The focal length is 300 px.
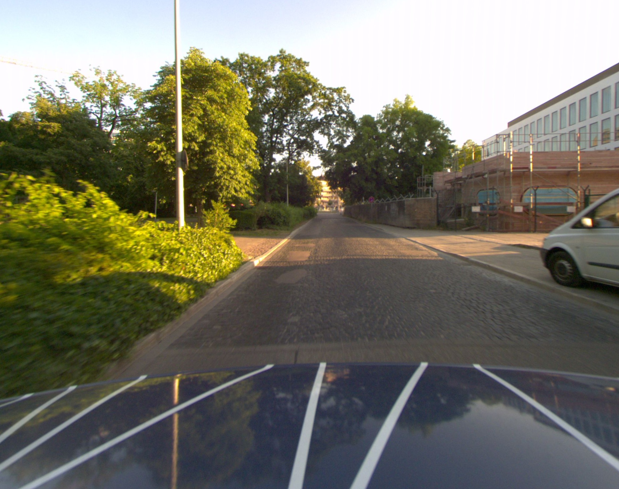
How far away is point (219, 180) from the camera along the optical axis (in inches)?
703

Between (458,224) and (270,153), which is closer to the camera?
(458,224)

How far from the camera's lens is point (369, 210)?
33909mm

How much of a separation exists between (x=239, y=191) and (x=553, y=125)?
50.5 metres

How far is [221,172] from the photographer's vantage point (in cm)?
1799

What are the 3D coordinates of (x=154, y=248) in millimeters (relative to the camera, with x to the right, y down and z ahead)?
(-3258, 55, 6583)

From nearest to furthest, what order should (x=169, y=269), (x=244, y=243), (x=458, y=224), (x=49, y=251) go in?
(x=49, y=251) < (x=169, y=269) < (x=244, y=243) < (x=458, y=224)

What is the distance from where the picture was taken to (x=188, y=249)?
22.7 ft

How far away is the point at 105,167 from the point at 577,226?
34.8 meters

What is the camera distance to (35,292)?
12.0 ft

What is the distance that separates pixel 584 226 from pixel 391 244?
8880 mm

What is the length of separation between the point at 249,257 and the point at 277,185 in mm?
26563

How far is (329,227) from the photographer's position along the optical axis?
1017 inches

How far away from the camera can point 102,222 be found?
5.52 m

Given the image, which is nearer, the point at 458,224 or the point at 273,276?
the point at 273,276

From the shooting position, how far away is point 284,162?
117 ft

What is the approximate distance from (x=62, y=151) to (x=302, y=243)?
24.8 meters

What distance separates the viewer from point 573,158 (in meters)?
16.4

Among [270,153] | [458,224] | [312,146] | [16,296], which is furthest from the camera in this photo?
[312,146]

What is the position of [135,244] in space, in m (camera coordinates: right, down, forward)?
(-3.09, -0.02, 5.55)

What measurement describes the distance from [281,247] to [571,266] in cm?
1044

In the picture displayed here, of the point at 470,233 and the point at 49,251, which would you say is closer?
the point at 49,251

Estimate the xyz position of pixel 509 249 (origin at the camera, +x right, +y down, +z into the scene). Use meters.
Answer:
(7.37, 0.16, 10.67)
